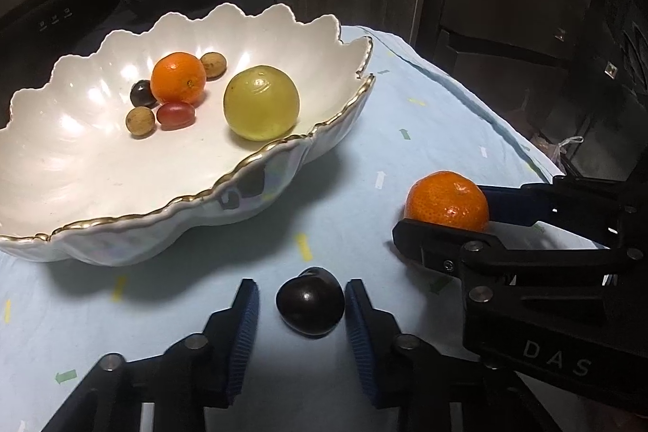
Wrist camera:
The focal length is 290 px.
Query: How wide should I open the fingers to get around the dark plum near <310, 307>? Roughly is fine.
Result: 3 cm
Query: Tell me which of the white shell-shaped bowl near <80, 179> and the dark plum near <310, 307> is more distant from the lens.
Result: the white shell-shaped bowl
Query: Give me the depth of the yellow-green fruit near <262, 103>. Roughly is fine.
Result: 16 cm
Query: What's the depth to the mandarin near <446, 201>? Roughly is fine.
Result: 12 cm
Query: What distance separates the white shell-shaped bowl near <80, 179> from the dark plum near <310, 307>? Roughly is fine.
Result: 18 cm
